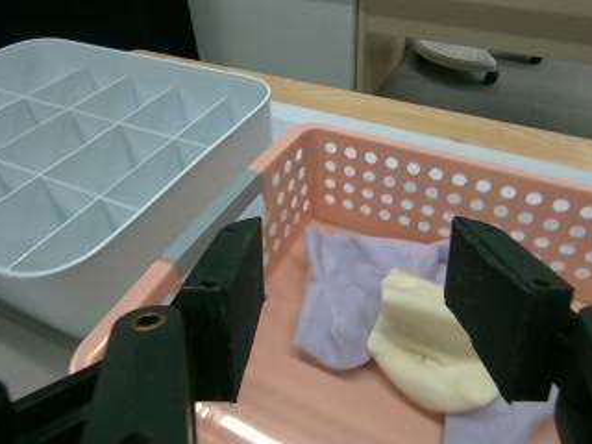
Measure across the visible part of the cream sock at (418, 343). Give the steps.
Actual size: about 7.8 cm
Edge pixels: (383, 279), (457, 413)
Apparent size = sqrt((457 - 383)^2 + (413 - 279)^2) = 153 px
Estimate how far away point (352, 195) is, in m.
0.302
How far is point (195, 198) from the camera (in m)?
0.273
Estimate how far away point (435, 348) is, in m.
0.228
